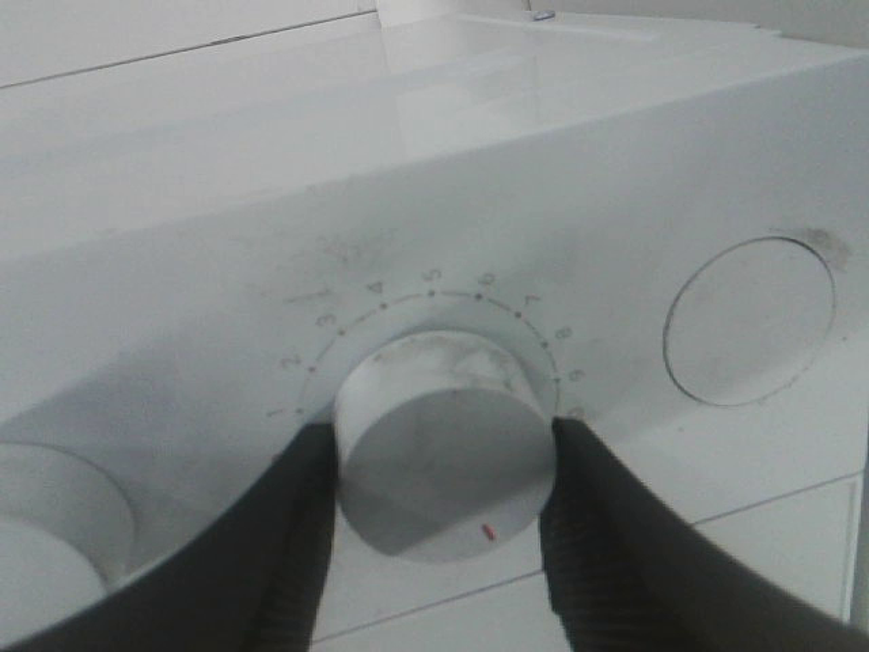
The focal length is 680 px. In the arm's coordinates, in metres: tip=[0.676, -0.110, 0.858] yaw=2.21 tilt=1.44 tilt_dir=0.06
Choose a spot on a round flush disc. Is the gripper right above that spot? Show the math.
Round flush disc: at (750, 319)
Going straight down, the gripper lands at: (436, 477)
Offset right in the image ≈ -0.014 m, after correcting for the viewing angle (in raw pixels, the point is right of the landing spot)
Offset up in the image ≈ -0.002 m
Image right, in the arm's axes = (cos(yaw), sin(yaw)) = (cos(2.21), sin(2.21)) = (-0.597, 0.803)
Image up, in the arm's axes = (-sin(yaw), cos(yaw)) = (-0.803, -0.597)
Move = offset right * image right + offset up * image up = -0.014 * (-0.597, 0.803) + (-0.002) * (-0.803, -0.597) = (0.010, -0.010) m
New position = tip + move = (0.676, -0.110) + (0.010, -0.010) = (0.686, -0.120) m
Distance to move = sqrt(0.010^2 + (-0.010)^2) = 0.014 m
Lined up (within 0.02 m)? 0.014 < 0.02, so yes
